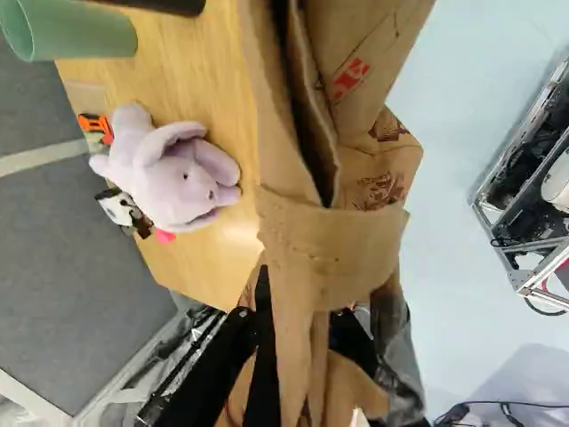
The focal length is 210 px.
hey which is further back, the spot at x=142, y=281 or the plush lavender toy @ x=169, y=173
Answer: The spot at x=142, y=281 lies farther out.
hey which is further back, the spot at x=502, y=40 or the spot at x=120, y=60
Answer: The spot at x=502, y=40 lies farther out.
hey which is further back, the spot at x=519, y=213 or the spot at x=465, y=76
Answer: The spot at x=465, y=76 lies farther out.
